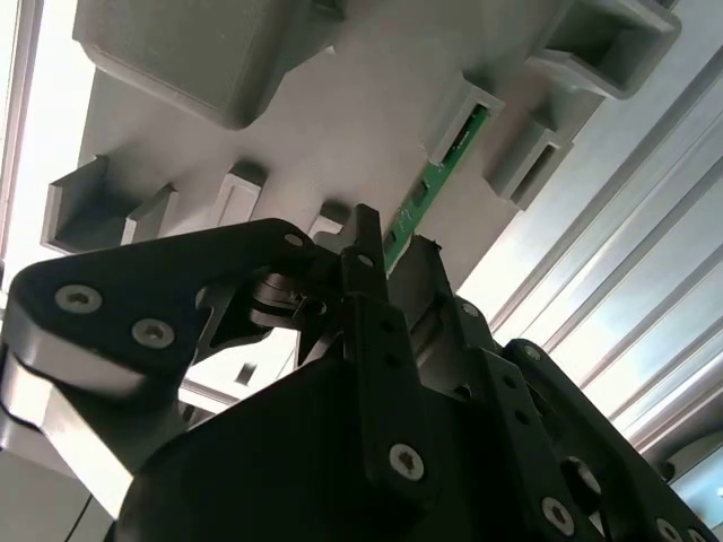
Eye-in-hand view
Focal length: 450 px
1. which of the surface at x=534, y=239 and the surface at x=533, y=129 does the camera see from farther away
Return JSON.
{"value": "surface at x=534, y=239"}
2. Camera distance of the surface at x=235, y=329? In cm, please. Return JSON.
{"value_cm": 10.4}
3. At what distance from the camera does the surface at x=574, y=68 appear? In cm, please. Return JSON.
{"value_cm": 16.0}
